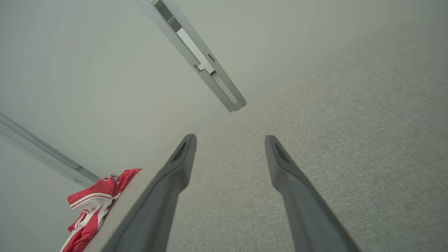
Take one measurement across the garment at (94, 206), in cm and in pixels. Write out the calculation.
Real size ~ 11.0 cm
Edges: (75, 193), (106, 214)
Size in the image = sqrt((106 - 75)**2 + (214 - 193)**2) = 37 px
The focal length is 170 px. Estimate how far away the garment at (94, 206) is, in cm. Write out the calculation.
Distance = focal length * real size / size in the image = 170 * 11.0 / 37 = 50.5 cm
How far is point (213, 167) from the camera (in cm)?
33.9
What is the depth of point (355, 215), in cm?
15.6
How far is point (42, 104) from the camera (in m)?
0.821
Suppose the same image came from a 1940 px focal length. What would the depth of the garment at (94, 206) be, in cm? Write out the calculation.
Distance = focal length * real size / size in the image = 1940 * 11.0 / 37 = 576.8 cm
